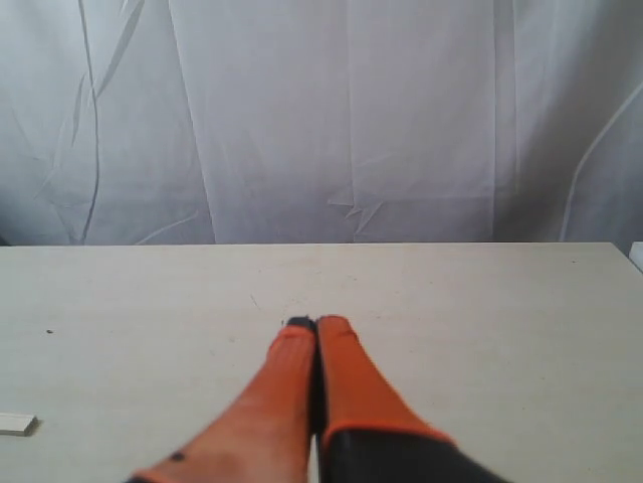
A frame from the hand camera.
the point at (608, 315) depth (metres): 0.549
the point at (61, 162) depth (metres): 0.829
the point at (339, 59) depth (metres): 0.695
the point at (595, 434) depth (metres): 0.415
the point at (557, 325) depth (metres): 0.537
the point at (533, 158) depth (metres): 0.736
